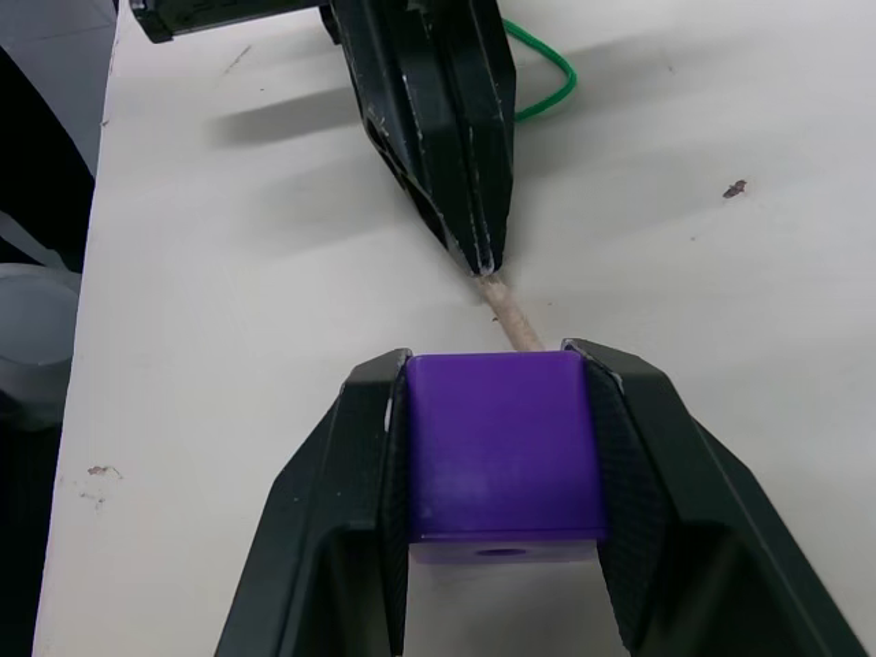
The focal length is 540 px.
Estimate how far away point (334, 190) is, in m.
0.139
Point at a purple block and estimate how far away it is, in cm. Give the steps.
Location: (503, 445)
Edges: (411, 459), (596, 454)
Apparent span = √((596 − 411)² + (459 − 454)²) = 185 px
Real span ≈ 2.7 cm
Depth = focal length × real span ÷ apparent span = 540 × 2.7 ÷ 185 = 7.9 cm
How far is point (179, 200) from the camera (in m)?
0.143
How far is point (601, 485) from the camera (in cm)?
7.5
